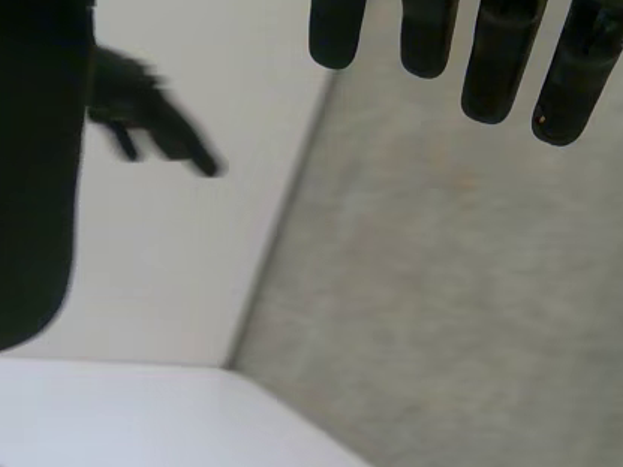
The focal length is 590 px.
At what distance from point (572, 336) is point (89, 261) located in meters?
0.620

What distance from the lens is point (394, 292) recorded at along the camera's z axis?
32.97 inches

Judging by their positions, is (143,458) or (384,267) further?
(384,267)

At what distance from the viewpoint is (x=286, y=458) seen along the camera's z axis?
72.3 cm

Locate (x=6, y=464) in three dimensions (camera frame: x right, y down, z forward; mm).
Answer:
(-267, 203, 509)

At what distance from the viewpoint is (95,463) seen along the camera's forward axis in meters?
0.554

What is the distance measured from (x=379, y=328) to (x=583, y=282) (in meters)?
0.286

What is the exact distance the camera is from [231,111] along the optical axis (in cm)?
89.8

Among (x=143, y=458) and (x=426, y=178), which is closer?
(x=143, y=458)

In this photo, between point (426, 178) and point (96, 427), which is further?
point (426, 178)

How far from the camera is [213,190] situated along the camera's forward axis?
0.911 metres

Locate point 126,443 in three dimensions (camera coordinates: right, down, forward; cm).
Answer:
(-19.4, 22.1, 61.2)

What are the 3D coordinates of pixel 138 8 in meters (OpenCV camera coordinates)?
(-0.221, -0.288, 0.765)

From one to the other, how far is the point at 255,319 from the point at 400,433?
0.338 metres

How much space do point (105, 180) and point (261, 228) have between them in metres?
0.285

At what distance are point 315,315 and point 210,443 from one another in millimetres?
297

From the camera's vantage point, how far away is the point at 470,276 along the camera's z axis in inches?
30.10

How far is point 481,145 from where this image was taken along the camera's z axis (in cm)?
79.3

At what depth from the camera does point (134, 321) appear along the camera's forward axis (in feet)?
2.851

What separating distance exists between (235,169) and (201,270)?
167 mm

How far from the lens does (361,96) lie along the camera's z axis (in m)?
0.952
